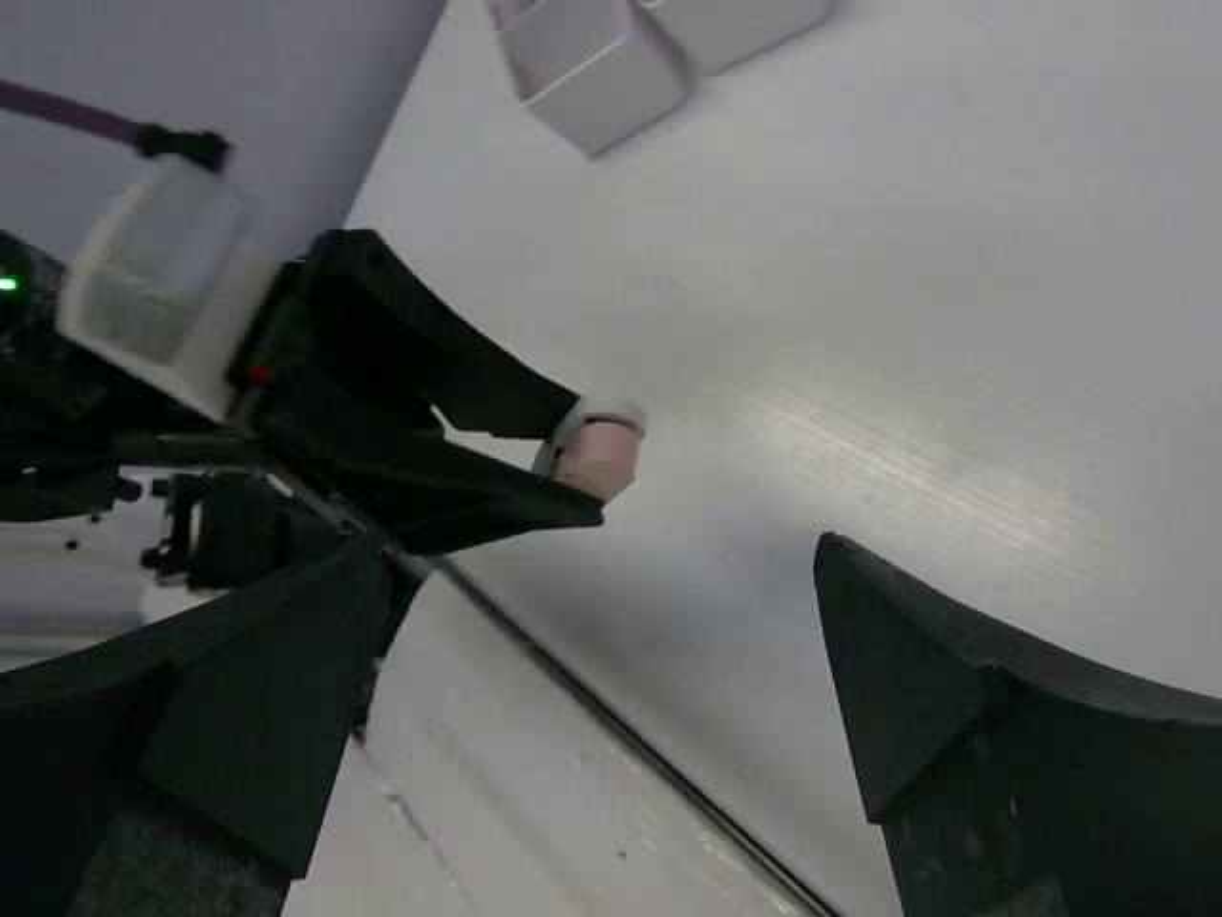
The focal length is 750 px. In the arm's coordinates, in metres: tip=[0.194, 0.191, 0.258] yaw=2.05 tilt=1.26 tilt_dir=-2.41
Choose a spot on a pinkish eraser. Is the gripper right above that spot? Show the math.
Pinkish eraser: pixel (596, 463)
Going straight down, the gripper lands at: (944, 628)
Error right in the image ≈ -0.065 m
Error up in the image ≈ 0.047 m
Image right, in the arm's axes = (cos(yaw), sin(yaw)) = (cos(2.05), sin(2.05)) = (-0.461, 0.887)
Image up, in the arm's axes = (-sin(yaw), cos(yaw)) = (-0.887, -0.461)
Move = error right · image right + error up · image up = -0.065 · (-0.461, 0.887) + 0.047 · (-0.887, -0.461) = (-0.012, -0.079) m
Target = tip + move = (0.194, 0.191) + (-0.012, -0.079) = (0.182, 0.112) m
Length of the move = √((-0.012)² + (-0.079)²) = 0.080 m
Lined up (within 0.02 m)? 0.080 ≥ 0.02, so no
